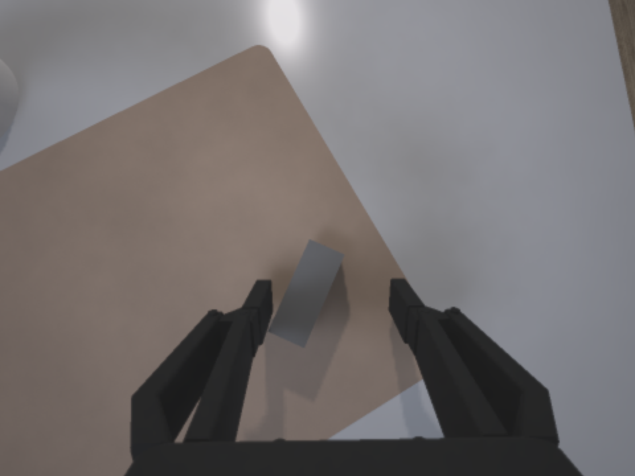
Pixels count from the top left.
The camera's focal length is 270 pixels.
**Work out how far the block at x=306, y=294 is from the camera's viewpoint. [metres] A rough figure will do. Format: JSON**
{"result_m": 0.17}

**I need the actual distance from pixel x=613, y=147 to the block at x=306, y=294, not the on-screen one. [metres] A rough figure will do. Format: JSON**
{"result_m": 0.26}

**Tell me how far into the scene pixel x=625, y=41 sits, measured from the camera. [metres] A rough figure will do. Format: JSON**
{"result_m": 1.00}

**Say how far pixel x=121, y=250 is from pixel x=181, y=113. [metres] A rough figure will do. Format: JSON**
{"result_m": 0.11}

**How much distance separates the camera from pixel x=181, y=113 in metres? A rough figure will do. Format: JSON**
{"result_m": 0.21}

